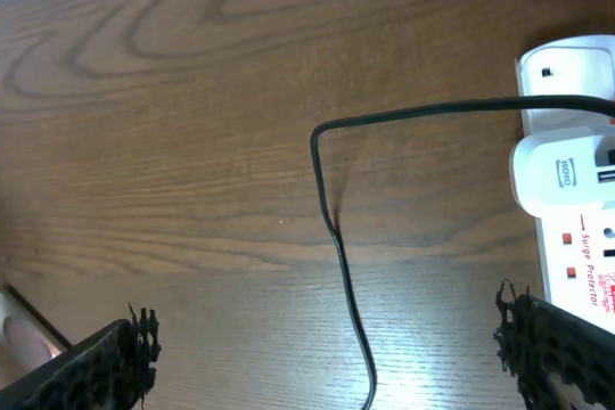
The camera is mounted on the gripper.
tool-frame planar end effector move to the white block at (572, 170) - 6 inches right and 0 inches up
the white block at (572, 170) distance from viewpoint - 8 inches
